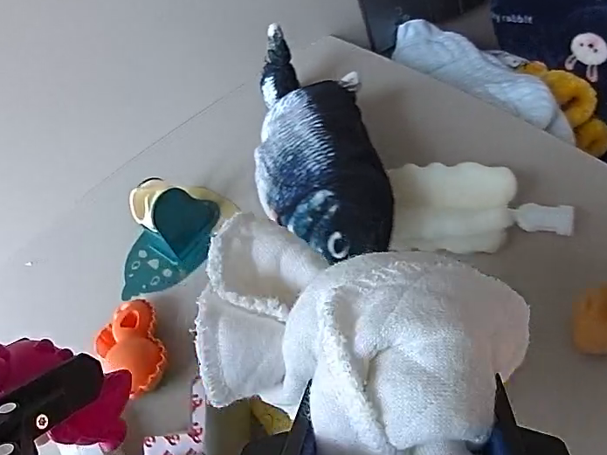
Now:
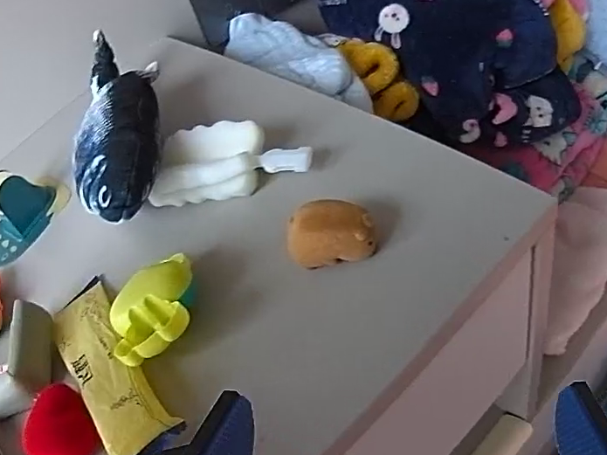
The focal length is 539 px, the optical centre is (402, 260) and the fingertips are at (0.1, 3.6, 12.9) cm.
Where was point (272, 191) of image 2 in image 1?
[529, 253]
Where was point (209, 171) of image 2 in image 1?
[456, 221]
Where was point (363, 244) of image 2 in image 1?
out of view
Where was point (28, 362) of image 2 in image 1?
[226, 443]
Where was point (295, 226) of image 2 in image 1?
[592, 311]
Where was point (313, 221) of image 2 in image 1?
out of view
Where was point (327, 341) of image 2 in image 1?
out of view
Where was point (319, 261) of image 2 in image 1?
[605, 349]
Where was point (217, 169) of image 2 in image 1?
[466, 221]
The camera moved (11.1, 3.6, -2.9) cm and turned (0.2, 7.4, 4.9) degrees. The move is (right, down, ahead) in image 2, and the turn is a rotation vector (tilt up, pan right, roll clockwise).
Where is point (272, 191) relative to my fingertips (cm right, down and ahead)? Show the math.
Match in image 1: (529, 253)
Lens distortion: small
Without the rotation = (529, 253) rotated by (-0.2, -7.4, -4.9) degrees = (456, 247)
Parallax in x = 456 − 272 = 184 px
Pixels from centre = 456 − 402 = 54 px
Depth = (focal length × move right − pixels from centre × move ahead) / parallax = (539 × 11.1 − 54 × (-2.9)) / 184 = (5982.9 − (-156.6)) / 184 = 6139.5 / 184 = 33.4 cm
Right of the camera ≈ -8.3 cm
Down from the camera ≈ -4.4 cm
Offset = (right, down, depth) − fingertips = (-8.3, -4.4, 33.4) − (0.1, 3.6, 12.9) = (-8.4, -8.0, 20.5) cm
Between the fingers? no
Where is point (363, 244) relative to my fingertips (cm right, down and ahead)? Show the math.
Match in image 1: out of view, so can't triangulate
Depth by eye ≈ 26.7 cm
Right of the camera = (x − centre x) × depth / focal length = (363 − 402) × 26.7 / 539 = -1.9 cm
Down from the camera = (y − centre y) × depth / focal length = (244 − 260) × 26.7 / 539 = -0.8 cm
Offset = (right, down, depth) − fingertips = (-1.9, -0.8, 26.7) − (0.1, 3.6, 12.9) = (-2.0, -4.4, 13.8) cm
Between the fingers? no
